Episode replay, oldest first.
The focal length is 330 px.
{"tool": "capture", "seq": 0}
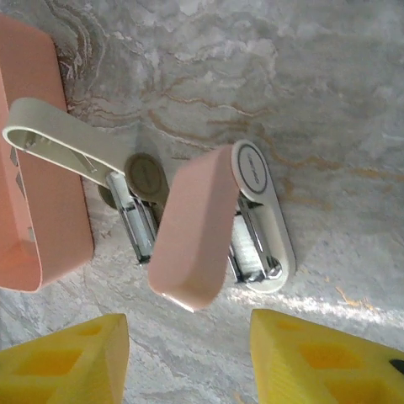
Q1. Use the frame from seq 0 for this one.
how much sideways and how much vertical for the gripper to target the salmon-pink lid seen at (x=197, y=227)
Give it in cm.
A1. right: 0.3 and up: 1.7

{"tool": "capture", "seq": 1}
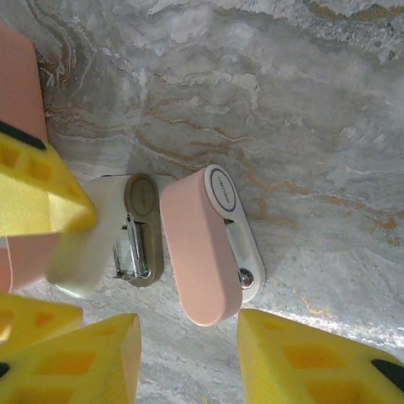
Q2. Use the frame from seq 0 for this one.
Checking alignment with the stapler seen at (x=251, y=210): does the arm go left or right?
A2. right

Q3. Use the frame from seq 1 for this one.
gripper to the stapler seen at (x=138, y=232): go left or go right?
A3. left

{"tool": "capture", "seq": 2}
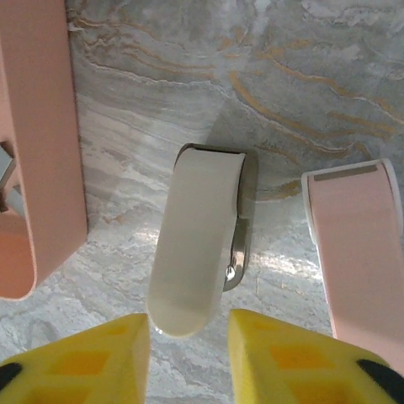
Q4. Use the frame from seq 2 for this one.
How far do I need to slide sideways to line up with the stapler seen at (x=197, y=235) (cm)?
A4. right: 0.3

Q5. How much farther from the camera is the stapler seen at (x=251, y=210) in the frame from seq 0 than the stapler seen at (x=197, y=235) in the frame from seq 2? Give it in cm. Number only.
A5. 3.1

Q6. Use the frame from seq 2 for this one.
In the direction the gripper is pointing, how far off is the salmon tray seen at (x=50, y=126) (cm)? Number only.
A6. 6.8

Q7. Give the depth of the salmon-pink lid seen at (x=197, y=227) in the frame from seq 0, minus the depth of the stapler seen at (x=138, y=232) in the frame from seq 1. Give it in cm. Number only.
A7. -6.8

